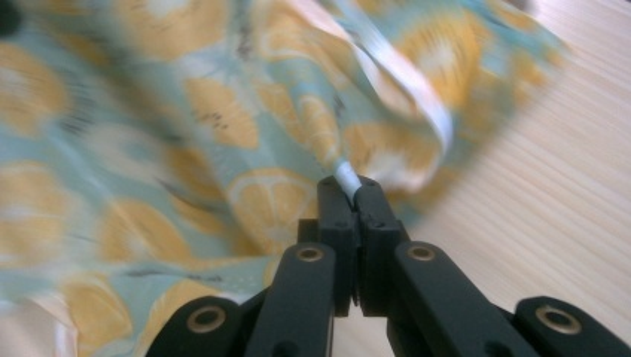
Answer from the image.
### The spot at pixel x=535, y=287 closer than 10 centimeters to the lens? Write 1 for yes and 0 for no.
0

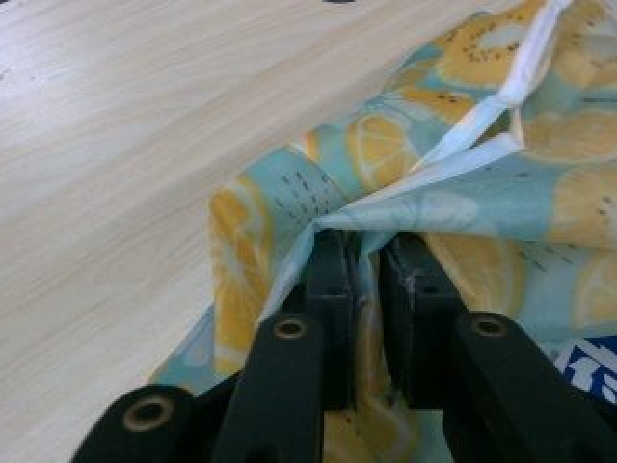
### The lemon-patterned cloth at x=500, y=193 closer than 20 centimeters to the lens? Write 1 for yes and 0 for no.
1

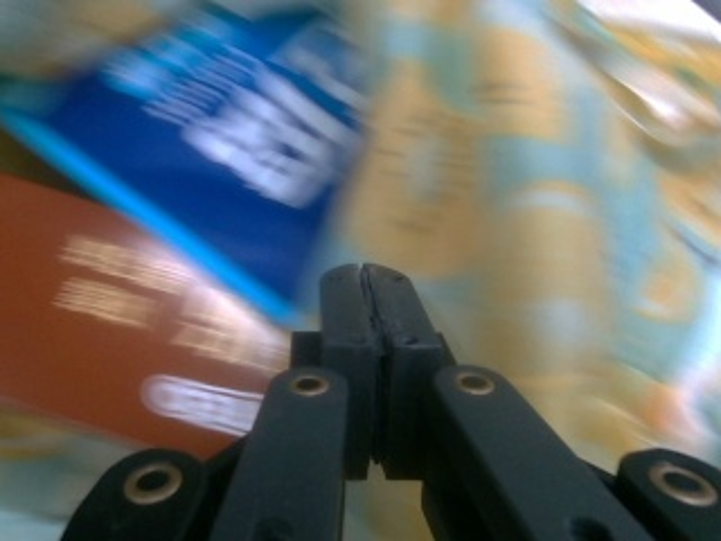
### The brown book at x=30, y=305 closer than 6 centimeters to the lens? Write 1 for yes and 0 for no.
0

